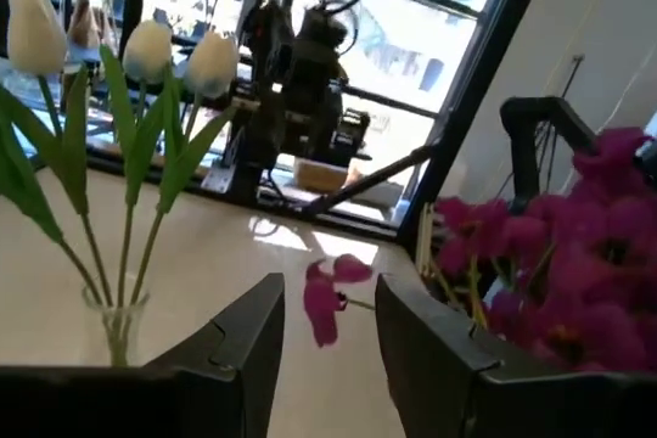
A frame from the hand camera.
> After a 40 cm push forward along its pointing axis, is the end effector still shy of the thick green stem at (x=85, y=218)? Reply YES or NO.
NO.
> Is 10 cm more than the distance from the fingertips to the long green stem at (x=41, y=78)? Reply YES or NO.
NO.
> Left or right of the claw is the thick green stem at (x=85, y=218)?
left
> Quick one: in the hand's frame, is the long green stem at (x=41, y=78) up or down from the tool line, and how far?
5.7 cm up.
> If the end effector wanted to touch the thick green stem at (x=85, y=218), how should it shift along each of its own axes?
15.7 cm left, 3.5 cm down, 16.1 cm forward.
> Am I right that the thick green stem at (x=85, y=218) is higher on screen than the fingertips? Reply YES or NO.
YES.
